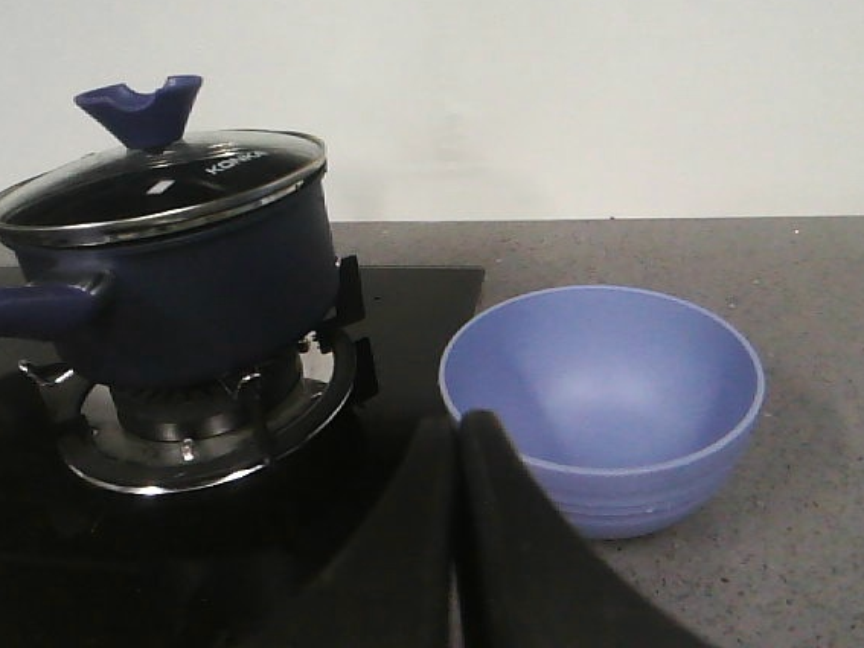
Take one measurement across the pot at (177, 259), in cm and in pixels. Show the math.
Physical span ≈ 14.9 cm
Edge pixels: (153, 93), (153, 386)
Apparent span = 386 − 93 = 293 px
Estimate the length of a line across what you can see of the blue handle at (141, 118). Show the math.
Physical span ≈ 2.8 cm
Edge pixels: (138, 93), (146, 147)
Apparent span = √((146 − 138)² + (147 − 93)²) = 55 px
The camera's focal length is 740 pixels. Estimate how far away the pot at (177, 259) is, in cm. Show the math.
Distance = focal length × physical span / apparent span = 740 × 14.9 / 293 = 37.6 cm
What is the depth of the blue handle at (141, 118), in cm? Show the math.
Distance = focal length × physical span / apparent span = 740 × 2.8 / 55 = 37.7 cm
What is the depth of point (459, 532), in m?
0.09
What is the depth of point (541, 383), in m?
0.43
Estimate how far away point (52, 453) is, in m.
0.44
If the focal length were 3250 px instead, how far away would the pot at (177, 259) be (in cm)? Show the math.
Distance = focal length × physical span / apparent span = 3250 × 14.9 / 293 = 165.3 cm
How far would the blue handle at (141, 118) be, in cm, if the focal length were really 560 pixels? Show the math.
Distance = focal length × physical span / apparent span = 560 × 2.8 / 55 = 28.5 cm
